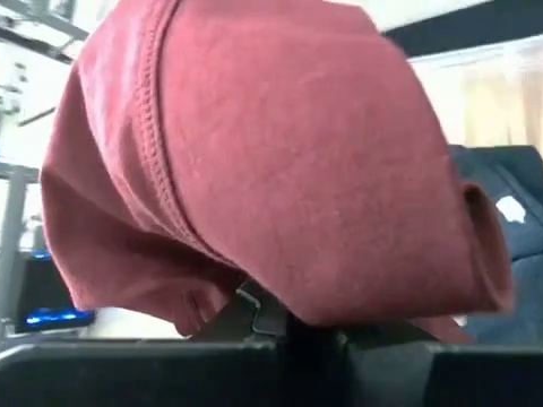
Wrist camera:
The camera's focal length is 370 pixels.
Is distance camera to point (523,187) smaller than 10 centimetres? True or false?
False.
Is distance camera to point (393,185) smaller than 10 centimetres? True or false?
True.
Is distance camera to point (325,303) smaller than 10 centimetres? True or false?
True.
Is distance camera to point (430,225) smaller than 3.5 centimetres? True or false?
False.
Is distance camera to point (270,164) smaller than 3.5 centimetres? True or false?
False.
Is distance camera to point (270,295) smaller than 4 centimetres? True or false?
False.
